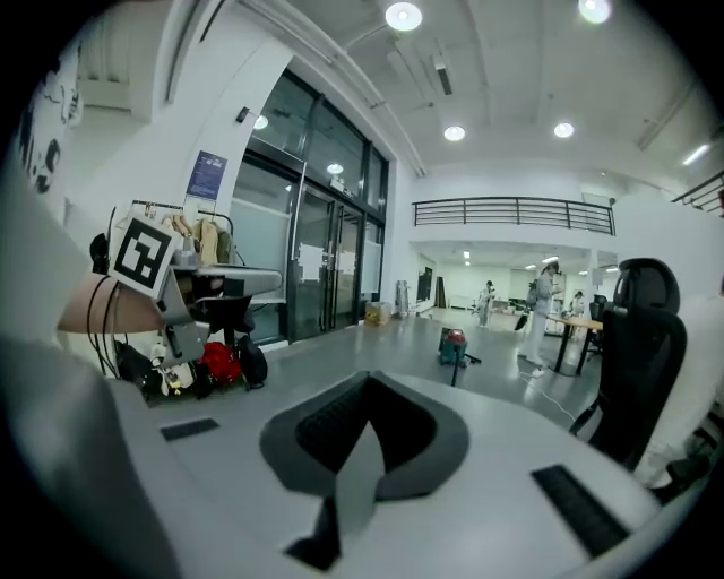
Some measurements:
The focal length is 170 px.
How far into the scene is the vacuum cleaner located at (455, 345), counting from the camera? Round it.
It's about 200 cm away.
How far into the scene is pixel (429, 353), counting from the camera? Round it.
It's about 243 cm away.
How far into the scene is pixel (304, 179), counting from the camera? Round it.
It's about 233 cm away.
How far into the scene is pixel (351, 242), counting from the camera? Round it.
It's about 345 cm away.
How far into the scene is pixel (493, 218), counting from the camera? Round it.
It's about 405 cm away.
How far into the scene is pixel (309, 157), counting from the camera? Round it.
It's about 241 cm away.
